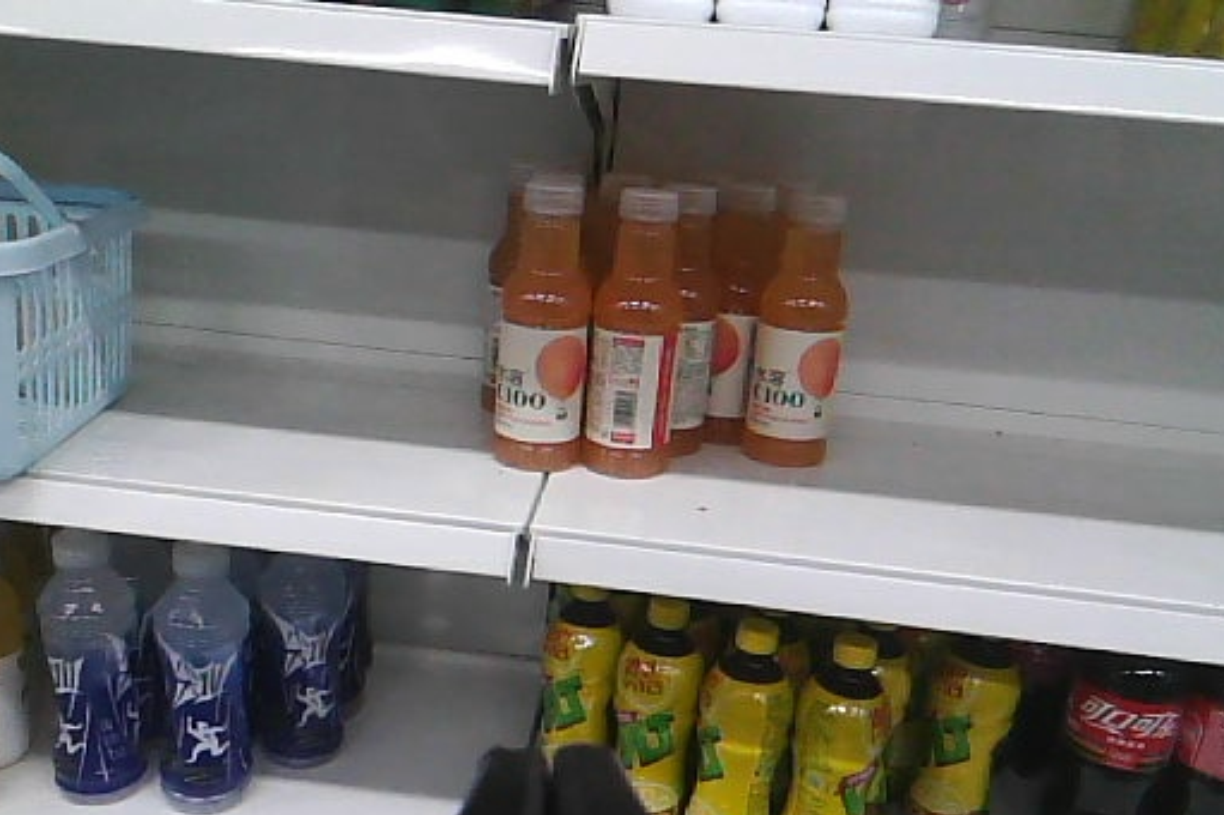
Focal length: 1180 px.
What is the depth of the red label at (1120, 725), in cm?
92.0
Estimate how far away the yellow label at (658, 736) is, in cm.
88.9
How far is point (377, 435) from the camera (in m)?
0.898
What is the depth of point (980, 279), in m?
0.988
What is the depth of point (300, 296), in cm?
106.7
